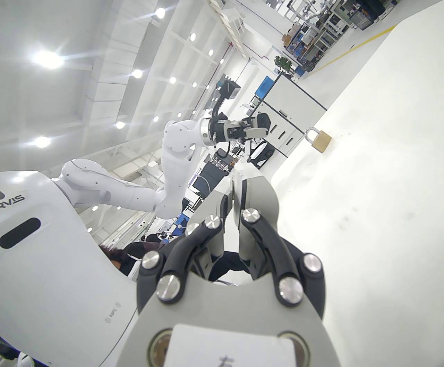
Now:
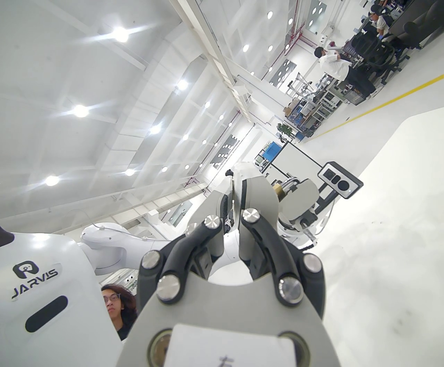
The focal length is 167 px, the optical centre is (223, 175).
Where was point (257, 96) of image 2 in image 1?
[251, 22]
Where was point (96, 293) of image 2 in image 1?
[72, 216]
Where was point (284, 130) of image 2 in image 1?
[283, 64]
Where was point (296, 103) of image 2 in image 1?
[297, 29]
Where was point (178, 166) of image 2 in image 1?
[170, 114]
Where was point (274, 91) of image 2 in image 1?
[271, 15]
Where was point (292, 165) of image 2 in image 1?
[287, 102]
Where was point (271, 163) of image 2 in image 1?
[263, 100]
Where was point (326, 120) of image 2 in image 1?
[329, 50]
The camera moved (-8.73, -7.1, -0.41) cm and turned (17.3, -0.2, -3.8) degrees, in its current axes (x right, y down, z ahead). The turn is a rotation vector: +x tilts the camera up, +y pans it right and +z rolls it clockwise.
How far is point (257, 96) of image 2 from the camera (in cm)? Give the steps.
Same point in image 1: (251, 22)
Lens distortion: too large to triangulate
Depth ≈ 480.4 cm
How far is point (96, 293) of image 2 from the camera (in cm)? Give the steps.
Same point in image 1: (72, 216)
Lens distortion: too large to triangulate
Depth ≈ 31.6 cm
